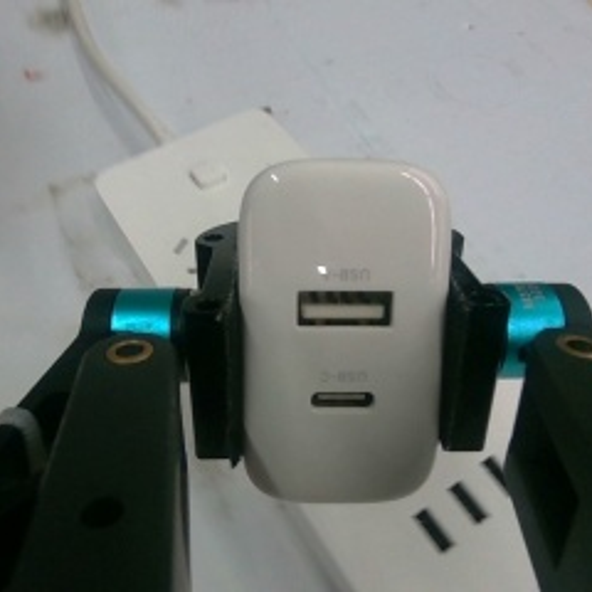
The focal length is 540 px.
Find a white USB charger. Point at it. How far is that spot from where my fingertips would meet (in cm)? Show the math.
Where the fingertips would meet: at (322, 326), depth ≈ 11.2 cm
White USB charger: at (339, 326), depth ≈ 8.2 cm
Ahead = object depth - fingertip depth = 8.2 - 11.2 = -3.0 cm
Right of the fingertips ≈ 0.0 cm
Down from the fingertips ≈ -0.2 cm
Straight-line distance = √(ahead² + right² + down²) = √((-3.0)² + 0.0² + (-0.2)²) = 3.0 cm
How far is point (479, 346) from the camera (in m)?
0.080
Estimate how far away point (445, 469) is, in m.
0.165
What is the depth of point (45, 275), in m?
0.235
